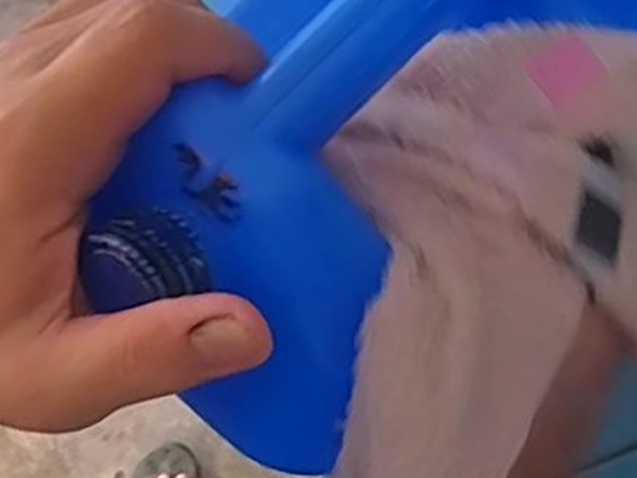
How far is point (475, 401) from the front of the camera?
9.79 inches

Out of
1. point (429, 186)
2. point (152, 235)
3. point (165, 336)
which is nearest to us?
point (165, 336)

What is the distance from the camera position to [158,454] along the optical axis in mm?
1510

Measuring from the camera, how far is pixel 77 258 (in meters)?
0.25

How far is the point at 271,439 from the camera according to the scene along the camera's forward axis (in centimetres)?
27.7

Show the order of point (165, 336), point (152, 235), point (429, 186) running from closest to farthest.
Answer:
point (165, 336), point (152, 235), point (429, 186)

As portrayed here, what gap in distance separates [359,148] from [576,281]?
8.3cm

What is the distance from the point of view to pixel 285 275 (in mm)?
253

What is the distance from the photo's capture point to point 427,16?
26.2 centimetres

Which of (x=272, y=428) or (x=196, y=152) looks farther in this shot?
(x=272, y=428)

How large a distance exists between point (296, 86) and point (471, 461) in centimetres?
12.0

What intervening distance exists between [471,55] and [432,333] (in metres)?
0.10

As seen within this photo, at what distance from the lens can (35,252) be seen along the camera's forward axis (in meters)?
0.24

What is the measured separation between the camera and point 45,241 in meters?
0.24

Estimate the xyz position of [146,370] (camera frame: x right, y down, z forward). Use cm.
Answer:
(-4.4, 3.4, 22.4)

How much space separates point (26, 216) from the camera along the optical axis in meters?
0.24

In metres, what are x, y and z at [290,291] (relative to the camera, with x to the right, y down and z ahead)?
(-0.008, 0.016, 0.255)

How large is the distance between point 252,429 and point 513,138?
128 mm

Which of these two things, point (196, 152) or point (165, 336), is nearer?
point (165, 336)

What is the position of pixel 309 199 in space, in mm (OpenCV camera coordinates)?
(-2, -11, 241)

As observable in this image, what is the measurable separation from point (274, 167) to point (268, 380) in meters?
0.07

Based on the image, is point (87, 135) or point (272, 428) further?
point (272, 428)
